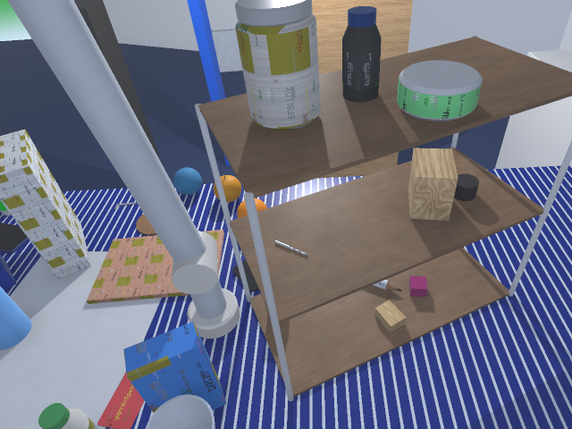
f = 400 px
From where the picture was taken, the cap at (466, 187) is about 585 mm away.
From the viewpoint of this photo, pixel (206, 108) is 487 mm away.
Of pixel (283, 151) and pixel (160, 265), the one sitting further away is pixel (160, 265).
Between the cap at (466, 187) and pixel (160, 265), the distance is 593 mm.
